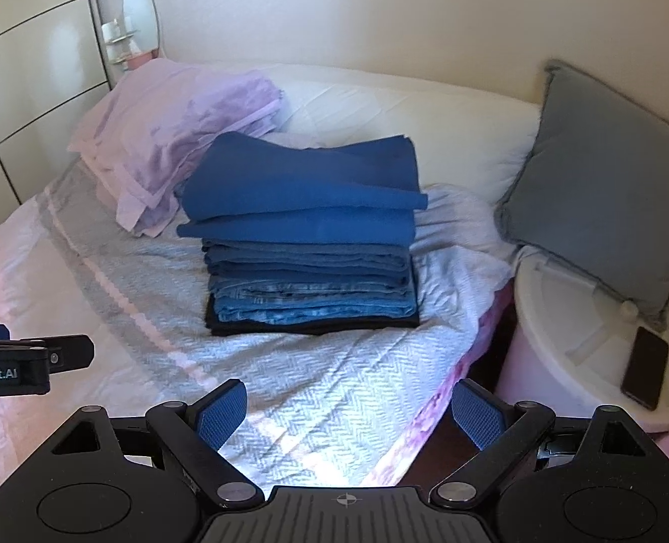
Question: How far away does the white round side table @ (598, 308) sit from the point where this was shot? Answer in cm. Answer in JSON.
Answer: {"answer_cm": 56.1}

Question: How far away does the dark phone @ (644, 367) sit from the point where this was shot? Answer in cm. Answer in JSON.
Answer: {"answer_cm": 43.9}

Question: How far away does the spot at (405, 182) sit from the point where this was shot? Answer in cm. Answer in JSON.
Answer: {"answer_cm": 50.5}

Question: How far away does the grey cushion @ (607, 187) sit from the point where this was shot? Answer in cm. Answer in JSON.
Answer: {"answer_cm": 53.8}

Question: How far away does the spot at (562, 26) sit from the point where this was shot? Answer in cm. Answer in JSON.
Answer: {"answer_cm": 54.5}

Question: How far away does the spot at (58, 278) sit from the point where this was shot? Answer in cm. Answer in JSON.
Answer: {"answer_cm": 79.2}

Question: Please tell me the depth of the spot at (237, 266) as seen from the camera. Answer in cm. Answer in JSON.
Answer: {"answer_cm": 54.2}

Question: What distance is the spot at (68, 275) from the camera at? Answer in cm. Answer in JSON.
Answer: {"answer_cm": 79.4}

